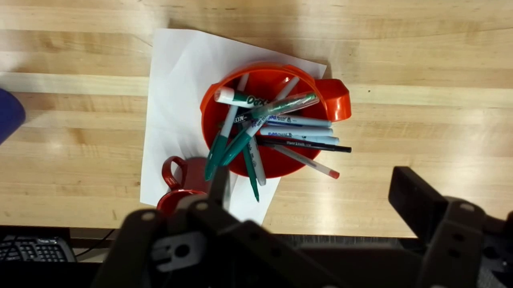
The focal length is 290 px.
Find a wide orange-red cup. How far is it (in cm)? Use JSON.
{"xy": [334, 103], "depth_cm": 30.8}
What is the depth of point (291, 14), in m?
0.33
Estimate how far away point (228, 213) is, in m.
0.11
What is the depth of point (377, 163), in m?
0.44
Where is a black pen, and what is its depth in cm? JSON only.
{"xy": [266, 141], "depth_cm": 35.3}
